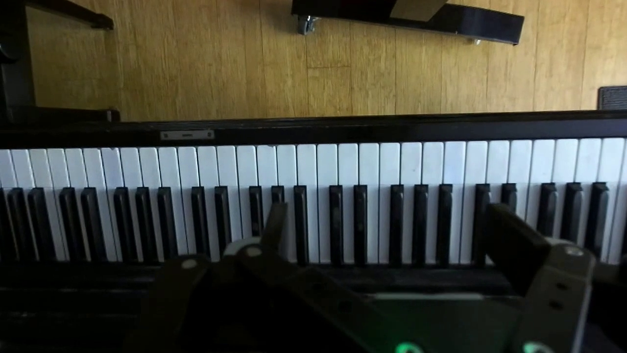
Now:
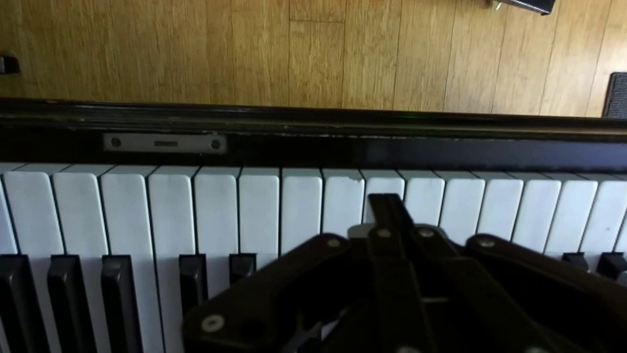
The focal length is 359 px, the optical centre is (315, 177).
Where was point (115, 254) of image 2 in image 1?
[164, 186]
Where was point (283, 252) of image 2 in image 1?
[239, 185]
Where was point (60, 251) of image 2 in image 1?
[141, 185]
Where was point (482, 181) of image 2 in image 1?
[335, 146]
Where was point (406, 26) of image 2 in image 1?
[400, 64]
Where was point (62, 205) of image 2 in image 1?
[142, 163]
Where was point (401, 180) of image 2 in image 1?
[294, 146]
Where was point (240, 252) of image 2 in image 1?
[219, 185]
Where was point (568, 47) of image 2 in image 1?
[552, 69]
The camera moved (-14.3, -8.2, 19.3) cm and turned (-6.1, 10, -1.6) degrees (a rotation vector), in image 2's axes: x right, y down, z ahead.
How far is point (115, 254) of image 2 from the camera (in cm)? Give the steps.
Same point in image 1: (164, 186)
Lens distortion: small
Without the rotation = (164, 186) rotated by (6.1, -10, 1.6) degrees = (83, 141)
Parallax in y = 141 - 254 = -113 px
Pixels from centre = 141 - 177 = -36 px
Depth = (focal length · move down - pixels from centre · move ahead) / parallax = (359 · (-8.2) - (-36) · 19.3) / (-113) = (-2943.8 - (-694.8)) / (-113) = -2249 / (-113) = 19.9 cm
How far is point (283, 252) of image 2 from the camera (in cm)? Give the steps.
Same point in image 1: (239, 185)
Lens distortion: small
Without the rotation = (239, 185) rotated by (6.1, -10, 1.6) degrees = (170, 143)
Parallax in x = 170 - 283 = -113 px
Pixels from centre = 170 - 315 = -145 px
Depth = (focal length · move right - pixels from centre · move ahead) / parallax = (359 · (-14.3) - (-145) · 19.3) / (-113) = (-5133.7 - (-2798.5)) / (-113) = -2335.2 / (-113) = 20.7 cm
